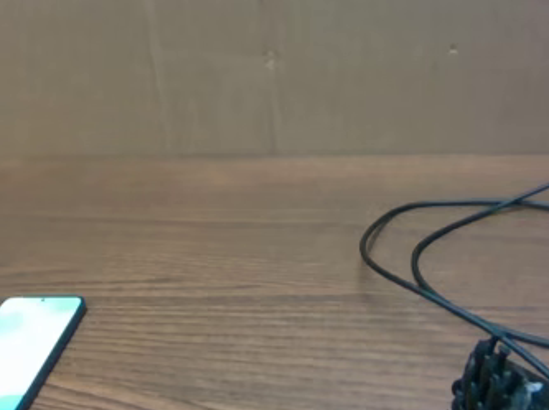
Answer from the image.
How far do I shift left or right to line up with the phone (metres)? Digits only. Use signs: + is right.

-0.141

Suppose you drive the end effector forward by 0.3 meters. Would you still come up short of the phone?

Nope.

